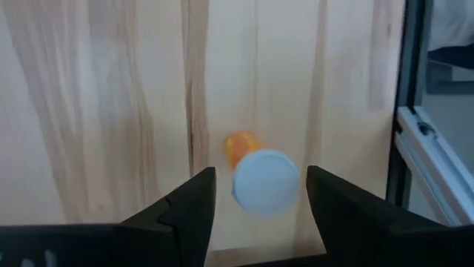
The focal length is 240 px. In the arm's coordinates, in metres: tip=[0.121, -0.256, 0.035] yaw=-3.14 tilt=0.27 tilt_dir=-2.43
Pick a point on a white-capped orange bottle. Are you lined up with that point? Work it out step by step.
White-capped orange bottle: at (261, 178)
Going straight down, the gripper lands at: (261, 177)
Error right in the image ≈ -0.004 m
Error up in the image ≈ 0.005 m
Image right, in the arm's axes = (cos(yaw), sin(yaw)) = (cos(-3.14), sin(-3.14)) = (-1.000, -0.002)
Image up, in the arm's axes = (-sin(yaw), cos(yaw)) = (0.002, -1.000)
Move = error right · image right + error up · image up = -0.004 · (-1.000, -0.002) + 0.005 · (0.002, -1.000) = (0.004, -0.005) m
New position = tip + move = (0.121, -0.256) + (0.004, -0.005) = (0.125, -0.261) m
Length of the move = √(0.004² + (-0.005)²) = 0.006 m
Lined up (within 0.02 m)? 0.006 < 0.02, so yes
